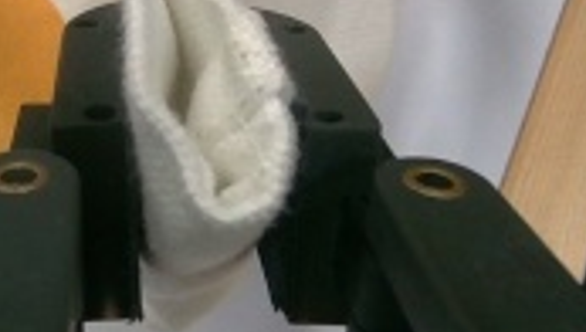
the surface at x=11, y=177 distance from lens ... 7 centimeters
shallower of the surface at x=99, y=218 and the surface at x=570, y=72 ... The surface at x=99, y=218
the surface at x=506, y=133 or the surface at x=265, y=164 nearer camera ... The surface at x=265, y=164
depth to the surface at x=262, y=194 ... 8 centimeters
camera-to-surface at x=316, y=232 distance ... 9 centimeters
